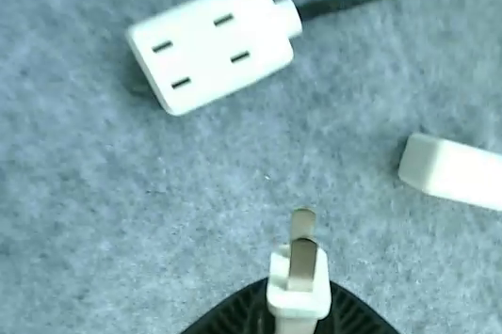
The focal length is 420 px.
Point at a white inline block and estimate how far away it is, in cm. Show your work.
Pixel: (468, 172)
Edges: (462, 201), (475, 147)
Size in the image = √((475 - 462)² + (201 - 147)²) = 56 px
Real size ≈ 2.1 cm
Distance from the camera = focal length × real size / size in the image = 420 × 2.1 / 56 = 15.8 cm
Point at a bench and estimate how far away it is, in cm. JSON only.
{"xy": [93, 220], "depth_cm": 15.6}
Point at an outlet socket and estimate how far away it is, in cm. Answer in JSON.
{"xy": [212, 47], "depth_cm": 13.5}
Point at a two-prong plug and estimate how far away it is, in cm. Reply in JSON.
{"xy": [299, 278], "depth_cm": 11.2}
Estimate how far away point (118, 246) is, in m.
0.160
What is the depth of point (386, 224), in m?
0.187
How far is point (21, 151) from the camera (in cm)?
14.6
